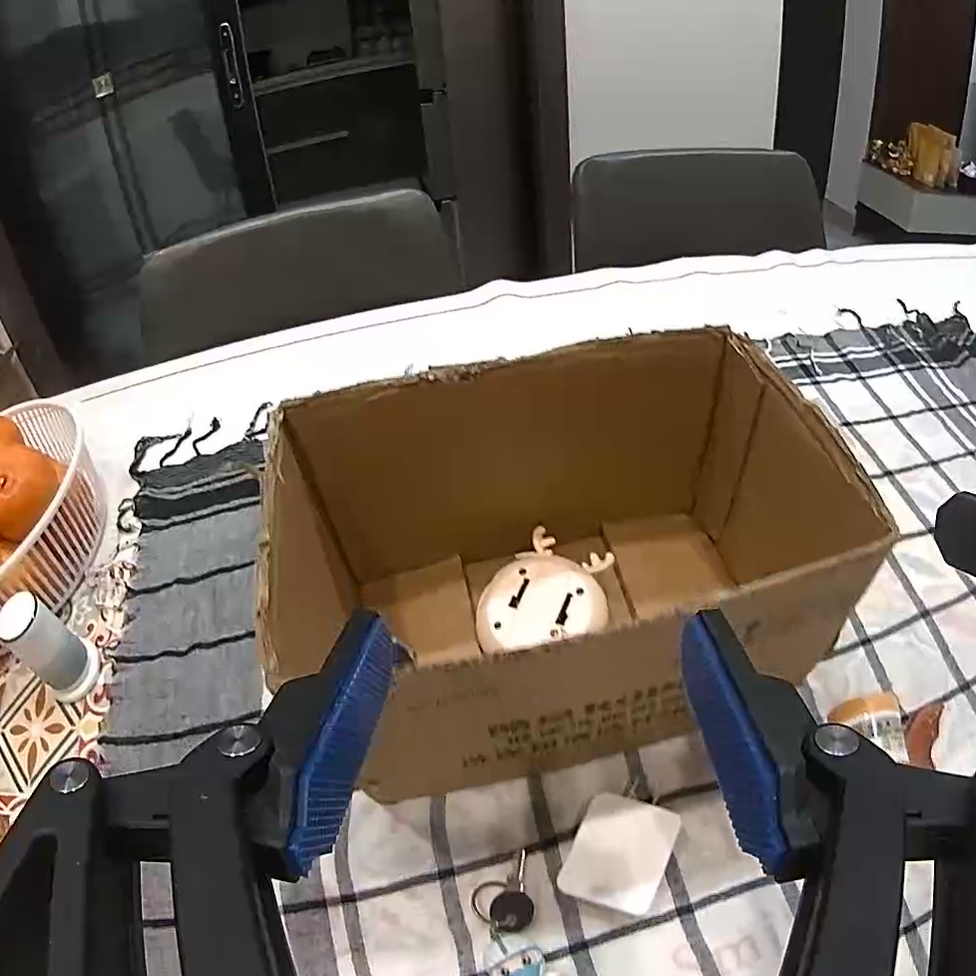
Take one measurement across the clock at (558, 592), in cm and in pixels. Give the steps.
True size ≈ 6.6 cm
Opposite edges: (483, 588), (607, 596)
Size in pixels = √((607 − 483)² + (596 − 588)²) = 124 px
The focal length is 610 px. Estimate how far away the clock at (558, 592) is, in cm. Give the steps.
Distance from the camera = focal length × true size ÷ size in pixels = 610 × 6.6 ÷ 124 = 32.5 cm
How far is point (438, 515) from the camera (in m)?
0.34
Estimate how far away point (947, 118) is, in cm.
213.3
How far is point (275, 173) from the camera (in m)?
2.82
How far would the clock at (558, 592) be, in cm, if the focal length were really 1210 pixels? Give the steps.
Distance from the camera = focal length × true size ÷ size in pixels = 1210 × 6.6 ÷ 124 = 64.4 cm
